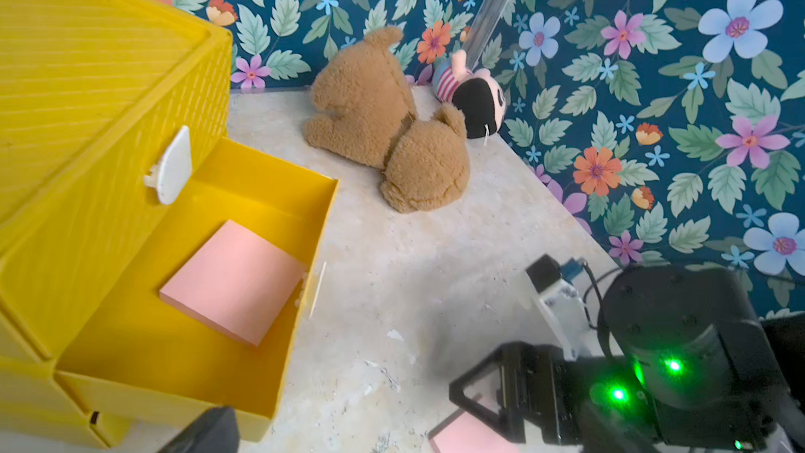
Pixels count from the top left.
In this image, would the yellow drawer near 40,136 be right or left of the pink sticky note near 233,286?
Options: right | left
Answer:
left
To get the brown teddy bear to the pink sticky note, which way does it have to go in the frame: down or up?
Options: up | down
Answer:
down
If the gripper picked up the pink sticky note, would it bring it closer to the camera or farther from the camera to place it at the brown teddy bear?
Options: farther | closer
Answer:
farther
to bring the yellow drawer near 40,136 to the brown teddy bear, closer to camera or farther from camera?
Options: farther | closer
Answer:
farther
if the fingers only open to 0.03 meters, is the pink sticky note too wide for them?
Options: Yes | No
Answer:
Yes
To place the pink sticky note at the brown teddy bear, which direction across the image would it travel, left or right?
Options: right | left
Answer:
right
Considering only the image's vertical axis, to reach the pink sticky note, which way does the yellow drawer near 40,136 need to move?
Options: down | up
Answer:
down
